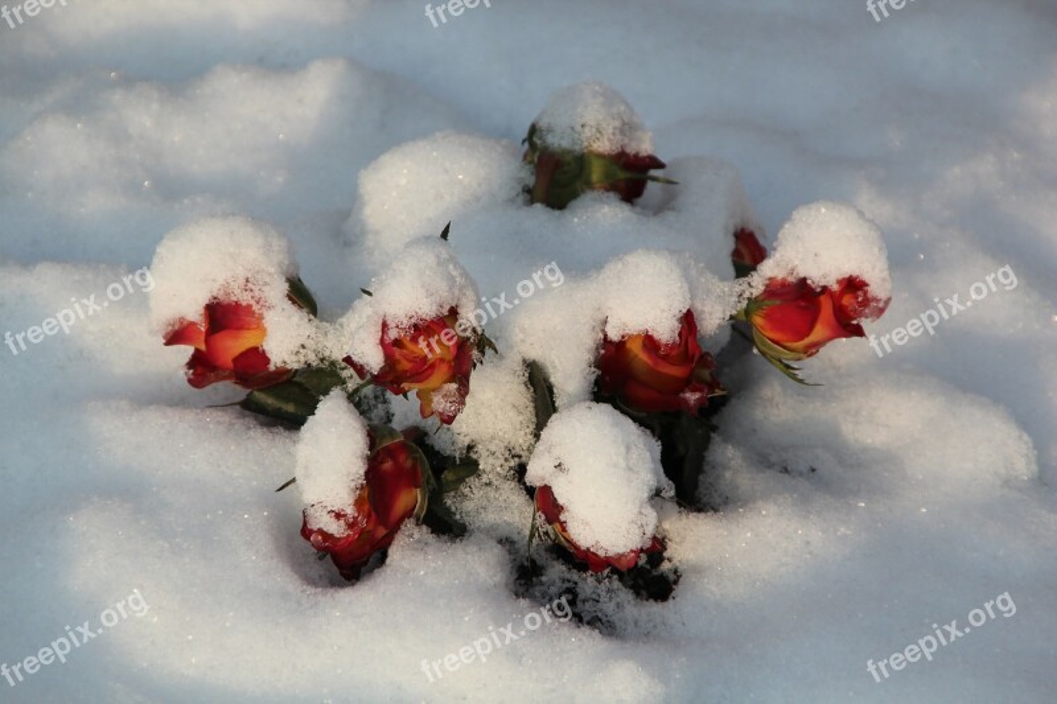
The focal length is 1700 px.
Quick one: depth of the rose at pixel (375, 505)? I'd say 24.4in.
